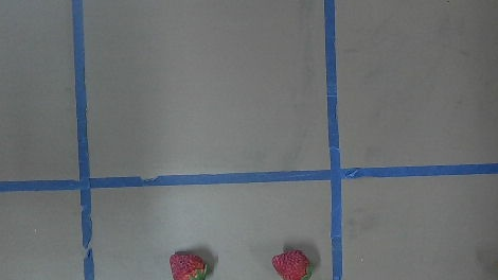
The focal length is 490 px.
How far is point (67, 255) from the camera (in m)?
0.477
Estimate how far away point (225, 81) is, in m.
0.472
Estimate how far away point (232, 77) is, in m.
0.472
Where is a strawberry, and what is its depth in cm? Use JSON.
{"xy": [291, 264], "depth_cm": 45.4}
